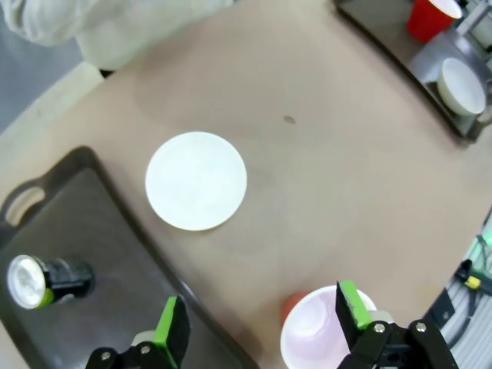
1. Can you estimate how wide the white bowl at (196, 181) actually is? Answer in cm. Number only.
11.2
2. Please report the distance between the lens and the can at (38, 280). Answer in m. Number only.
0.197
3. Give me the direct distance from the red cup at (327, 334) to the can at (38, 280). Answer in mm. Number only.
319
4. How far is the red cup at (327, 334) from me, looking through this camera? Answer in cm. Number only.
29.7
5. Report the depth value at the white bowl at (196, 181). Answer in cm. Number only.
30.3
